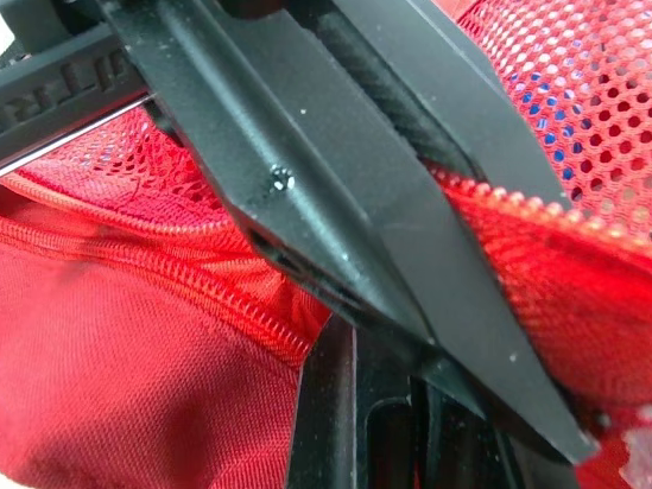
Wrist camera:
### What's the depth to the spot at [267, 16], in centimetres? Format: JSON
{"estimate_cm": 5.5}

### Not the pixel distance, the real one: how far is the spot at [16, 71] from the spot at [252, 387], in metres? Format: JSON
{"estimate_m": 0.063}

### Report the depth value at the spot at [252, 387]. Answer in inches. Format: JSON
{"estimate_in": 3.4}

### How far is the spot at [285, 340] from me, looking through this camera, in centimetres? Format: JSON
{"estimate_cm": 8.8}

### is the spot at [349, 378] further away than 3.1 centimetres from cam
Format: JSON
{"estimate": true}

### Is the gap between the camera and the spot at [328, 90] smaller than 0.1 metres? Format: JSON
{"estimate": true}

